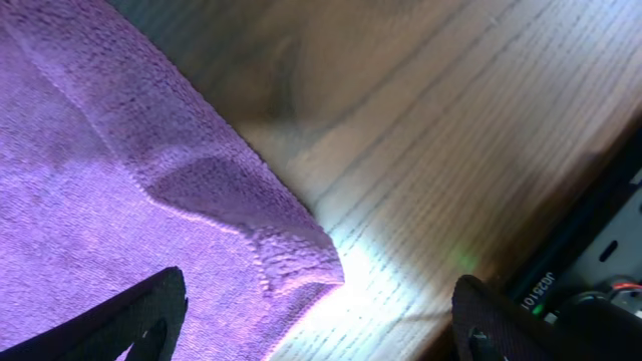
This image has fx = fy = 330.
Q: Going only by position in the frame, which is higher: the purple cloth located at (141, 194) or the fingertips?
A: the purple cloth located at (141, 194)
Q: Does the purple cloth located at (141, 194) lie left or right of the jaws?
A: left
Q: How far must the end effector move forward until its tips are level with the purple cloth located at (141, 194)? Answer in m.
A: ~0.072 m
